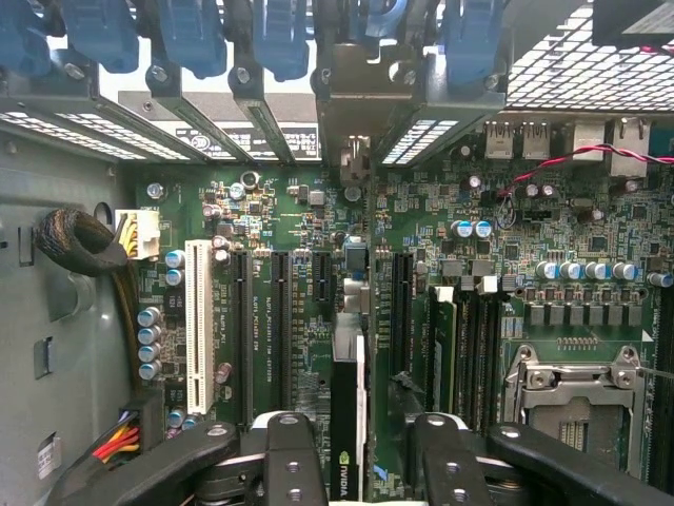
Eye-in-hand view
[request] Tell me how far into the scene the processor socket sits, measured from the camera. Answer in millimetres. Number only.
[reply] 215
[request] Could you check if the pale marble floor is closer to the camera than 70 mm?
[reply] Pale marble floor not visible.
[request] Determine the distance from the point at x=157, y=290 to the point at x=448, y=244. Answer in millimetres. Number only.
[reply] 152
